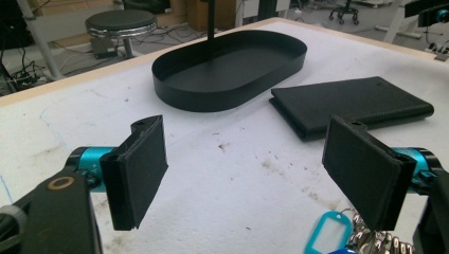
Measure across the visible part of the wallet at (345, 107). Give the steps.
Actual size ~ 18.6 cm
Edges: (282, 115), (419, 99)
Size in the image = sqrt((419 - 282)**2 + (115 - 99)**2) = 138 px
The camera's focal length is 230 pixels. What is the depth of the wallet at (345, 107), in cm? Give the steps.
Depth = focal length * actual size / size in the image = 230 * 18.6 / 138 = 31.0 cm
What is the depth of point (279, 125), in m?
0.279
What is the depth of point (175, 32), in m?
2.530
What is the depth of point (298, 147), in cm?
25.1
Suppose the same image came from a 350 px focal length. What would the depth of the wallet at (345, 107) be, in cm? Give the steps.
Depth = focal length * actual size / size in the image = 350 * 18.6 / 138 = 47.2 cm
